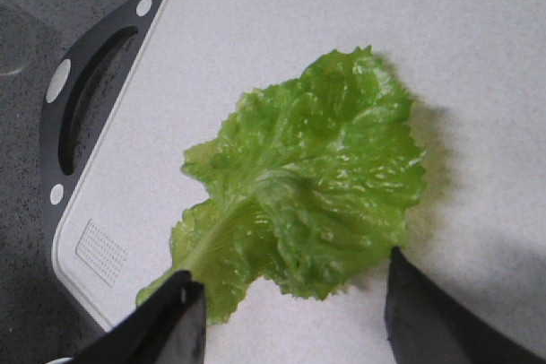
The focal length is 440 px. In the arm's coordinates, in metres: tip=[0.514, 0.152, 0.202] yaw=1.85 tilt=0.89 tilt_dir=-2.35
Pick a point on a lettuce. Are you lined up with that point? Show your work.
Lettuce: at (311, 171)
Where the gripper would land if it went straight down: (386, 316)
Error right in the image ≈ -0.016 m
Error up in the image ≈ 0.056 m
Image right, in the arm's axes = (cos(yaw), sin(yaw)) = (cos(1.85), sin(1.85)) = (-0.276, 0.961)
Image up, in the arm's axes = (-sin(yaw), cos(yaw)) = (-0.961, -0.276)
Move = error right × image right + error up × image up = -0.016 × (-0.276, 0.961) + 0.056 × (-0.961, -0.276) = (-0.049, -0.031) m
New position = tip + move = (0.514, 0.152) + (-0.049, -0.031) = (0.465, 0.121) m
Length of the move = √((-0.049)² + (-0.031)²) = 0.058 m
Lined up (within 0.02 m)? 0.058 ≥ 0.02, so no
